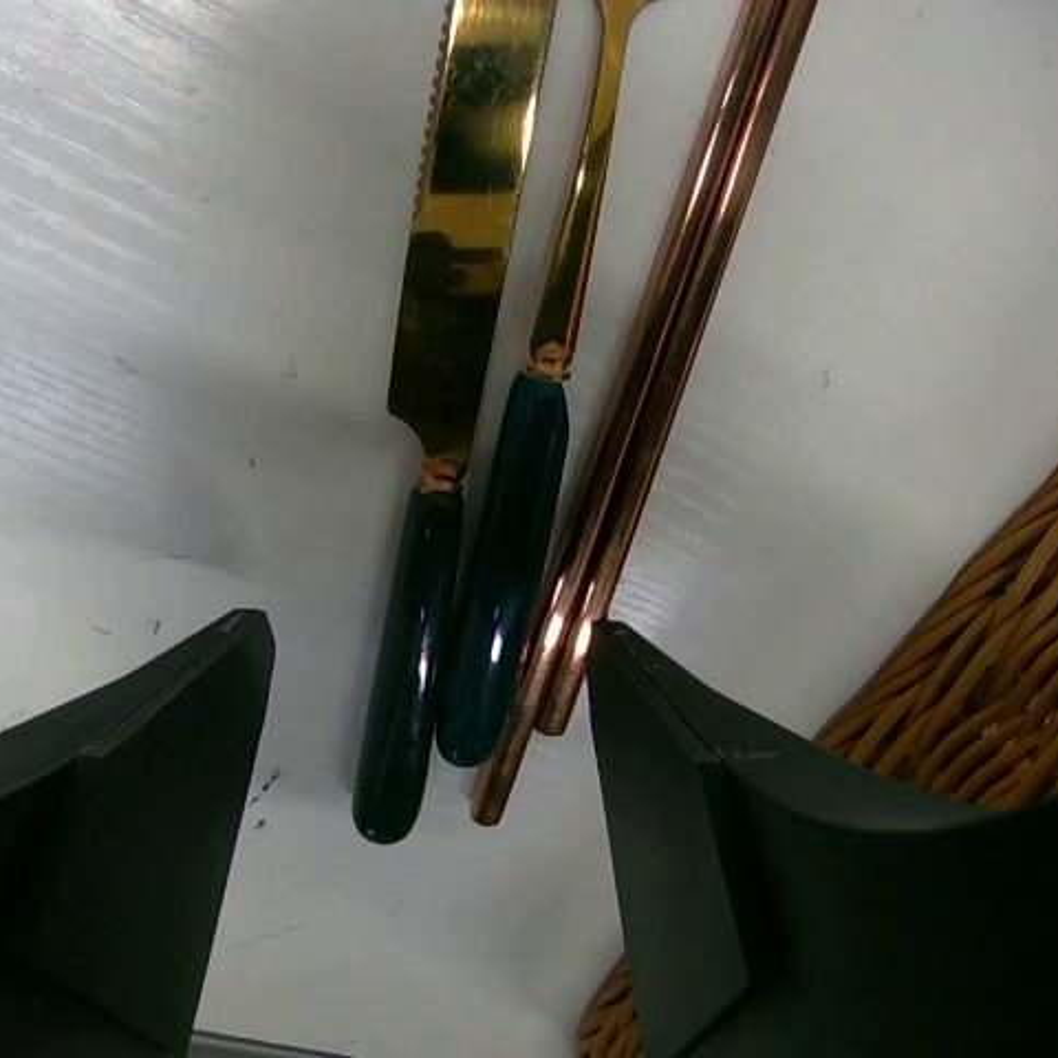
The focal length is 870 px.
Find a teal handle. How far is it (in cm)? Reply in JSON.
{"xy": [527, 468], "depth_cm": 14.9}
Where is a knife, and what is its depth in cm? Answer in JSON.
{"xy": [497, 38], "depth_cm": 12.2}
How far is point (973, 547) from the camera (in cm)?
18.1
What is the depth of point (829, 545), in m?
0.175
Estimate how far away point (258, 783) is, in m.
0.182
